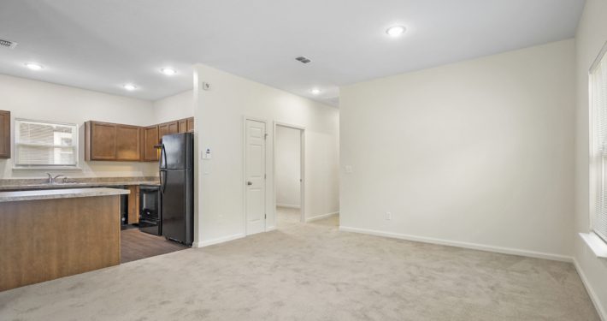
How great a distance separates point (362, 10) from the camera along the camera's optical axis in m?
2.89

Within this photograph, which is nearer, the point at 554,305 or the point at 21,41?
the point at 554,305

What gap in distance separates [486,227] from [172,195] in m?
4.57

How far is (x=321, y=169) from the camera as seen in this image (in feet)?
21.5

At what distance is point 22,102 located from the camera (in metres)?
5.06

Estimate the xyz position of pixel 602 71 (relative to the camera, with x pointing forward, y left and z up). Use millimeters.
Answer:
(2389, -2434, 724)

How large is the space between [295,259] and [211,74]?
9.75 ft

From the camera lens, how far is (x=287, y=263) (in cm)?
348

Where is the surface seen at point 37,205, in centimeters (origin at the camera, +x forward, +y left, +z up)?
(291, 265, -44)

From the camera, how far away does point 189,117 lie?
5.59 meters

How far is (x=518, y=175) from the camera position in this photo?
149 inches

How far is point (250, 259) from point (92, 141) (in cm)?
426

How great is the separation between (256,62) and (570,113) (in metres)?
4.02

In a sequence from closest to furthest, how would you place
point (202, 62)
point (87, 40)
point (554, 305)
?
point (554, 305), point (87, 40), point (202, 62)

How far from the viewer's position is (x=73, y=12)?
2.92 m

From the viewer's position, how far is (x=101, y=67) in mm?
4531

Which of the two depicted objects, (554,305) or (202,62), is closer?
(554,305)

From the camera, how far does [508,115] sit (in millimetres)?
3857

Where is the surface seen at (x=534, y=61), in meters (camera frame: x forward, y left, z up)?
(3.70, -2.92, 1.25)

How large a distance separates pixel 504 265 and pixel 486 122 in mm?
1842

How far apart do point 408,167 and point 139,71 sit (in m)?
4.56

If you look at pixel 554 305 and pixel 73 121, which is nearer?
pixel 554 305

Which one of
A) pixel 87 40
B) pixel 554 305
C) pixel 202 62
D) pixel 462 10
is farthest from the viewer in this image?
pixel 202 62
